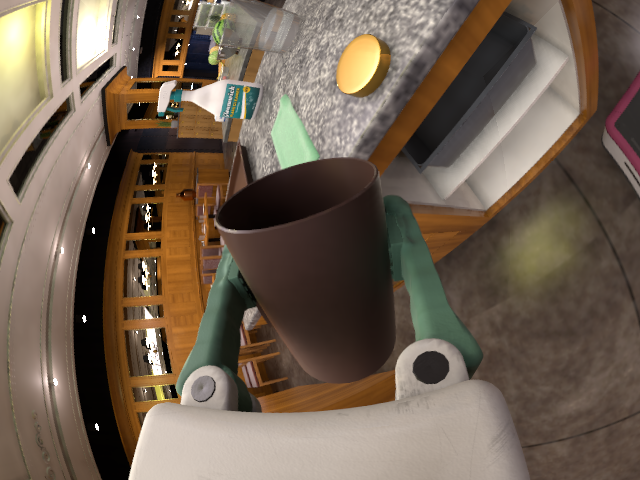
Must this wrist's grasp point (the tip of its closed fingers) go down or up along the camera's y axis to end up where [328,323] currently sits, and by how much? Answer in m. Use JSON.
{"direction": "down", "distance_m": 0.036}

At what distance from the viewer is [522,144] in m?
0.560

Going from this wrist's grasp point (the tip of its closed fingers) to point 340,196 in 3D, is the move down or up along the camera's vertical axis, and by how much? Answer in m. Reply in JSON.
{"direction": "up", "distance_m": 0.022}

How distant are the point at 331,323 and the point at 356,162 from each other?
75mm

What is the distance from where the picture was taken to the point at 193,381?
2.35 inches

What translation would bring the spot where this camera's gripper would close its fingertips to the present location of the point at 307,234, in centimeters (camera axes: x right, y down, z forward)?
(-0.2, 0.0, -6.4)

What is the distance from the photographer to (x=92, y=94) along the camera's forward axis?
7.001 feet

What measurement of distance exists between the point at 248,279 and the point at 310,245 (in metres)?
0.036

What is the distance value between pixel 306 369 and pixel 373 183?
114 mm

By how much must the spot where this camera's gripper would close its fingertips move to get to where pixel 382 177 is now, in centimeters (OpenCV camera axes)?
(13.2, -12.8, 34.6)

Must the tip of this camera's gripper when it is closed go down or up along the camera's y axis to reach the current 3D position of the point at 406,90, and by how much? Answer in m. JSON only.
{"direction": "up", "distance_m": 0.146}

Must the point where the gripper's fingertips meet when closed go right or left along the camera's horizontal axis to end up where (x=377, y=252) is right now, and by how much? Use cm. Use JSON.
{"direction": "right", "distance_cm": 2.4}

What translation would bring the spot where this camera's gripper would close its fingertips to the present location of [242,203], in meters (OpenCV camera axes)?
(-0.038, -0.017, -0.016)

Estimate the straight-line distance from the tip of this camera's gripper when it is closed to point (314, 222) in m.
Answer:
0.065

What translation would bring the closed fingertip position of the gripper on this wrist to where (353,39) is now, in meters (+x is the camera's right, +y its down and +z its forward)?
(0.041, -0.229, 0.074)

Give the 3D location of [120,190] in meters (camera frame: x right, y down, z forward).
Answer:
(-5.029, -1.248, 4.558)

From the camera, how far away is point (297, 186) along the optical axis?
0.446 ft

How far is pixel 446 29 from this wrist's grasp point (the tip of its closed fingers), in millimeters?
223

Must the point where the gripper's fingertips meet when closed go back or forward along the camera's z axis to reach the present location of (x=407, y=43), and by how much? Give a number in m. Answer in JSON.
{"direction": "forward", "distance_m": 0.032}

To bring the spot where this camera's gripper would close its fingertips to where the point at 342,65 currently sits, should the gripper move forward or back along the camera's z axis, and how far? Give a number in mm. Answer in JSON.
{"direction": "forward", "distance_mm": 97}
